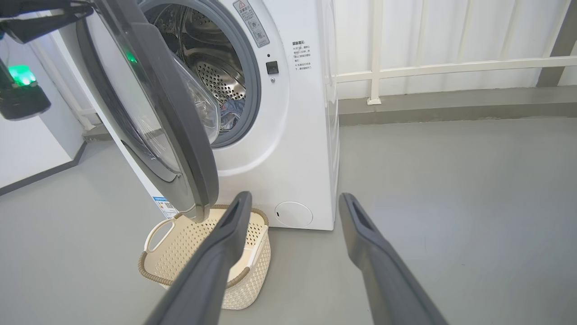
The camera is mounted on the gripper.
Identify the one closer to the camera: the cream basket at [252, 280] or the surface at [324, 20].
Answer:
The surface at [324, 20]
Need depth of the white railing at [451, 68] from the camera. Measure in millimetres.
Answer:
1069 millimeters
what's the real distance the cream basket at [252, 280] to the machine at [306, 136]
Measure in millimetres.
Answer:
315 millimeters
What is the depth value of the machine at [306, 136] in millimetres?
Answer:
463 millimeters
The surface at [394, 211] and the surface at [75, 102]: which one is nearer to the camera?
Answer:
The surface at [394, 211]
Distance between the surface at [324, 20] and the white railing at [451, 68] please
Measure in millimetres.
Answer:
1043 millimeters
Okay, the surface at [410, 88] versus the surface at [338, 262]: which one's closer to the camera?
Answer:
The surface at [338, 262]
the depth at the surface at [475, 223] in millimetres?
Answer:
572 millimeters
